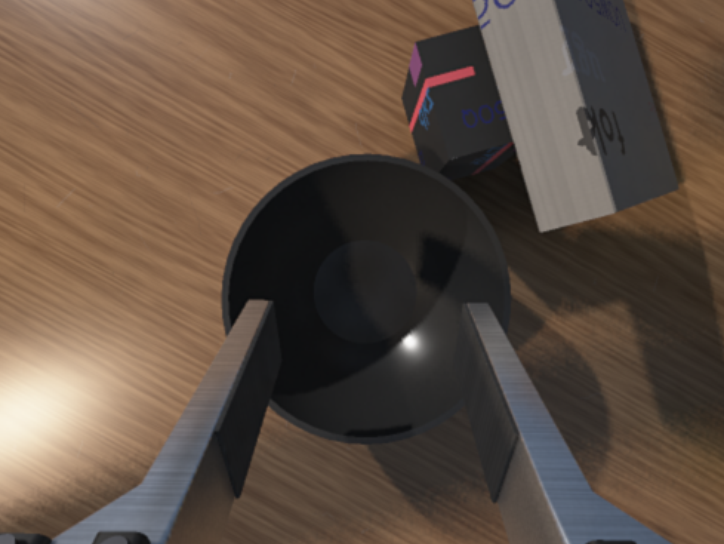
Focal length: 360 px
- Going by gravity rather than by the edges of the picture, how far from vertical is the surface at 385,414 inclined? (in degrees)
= 19
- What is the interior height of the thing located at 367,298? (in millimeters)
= 41
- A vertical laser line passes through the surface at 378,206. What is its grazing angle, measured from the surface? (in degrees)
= 41
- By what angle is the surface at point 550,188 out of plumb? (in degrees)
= 38
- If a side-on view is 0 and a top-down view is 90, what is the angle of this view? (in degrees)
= 89
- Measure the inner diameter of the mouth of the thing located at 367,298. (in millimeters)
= 100
